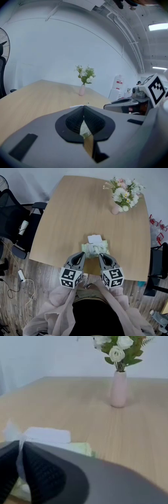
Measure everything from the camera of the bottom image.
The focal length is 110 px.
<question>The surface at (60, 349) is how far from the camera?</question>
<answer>81.1 cm</answer>
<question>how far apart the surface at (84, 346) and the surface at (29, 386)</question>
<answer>51.3 cm</answer>
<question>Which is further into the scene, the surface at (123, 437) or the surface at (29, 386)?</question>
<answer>the surface at (29, 386)</answer>
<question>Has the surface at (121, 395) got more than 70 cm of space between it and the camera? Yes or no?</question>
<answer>no</answer>
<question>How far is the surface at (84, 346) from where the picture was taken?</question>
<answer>77.0 cm</answer>
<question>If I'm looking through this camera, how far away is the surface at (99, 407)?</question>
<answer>44.3 cm</answer>
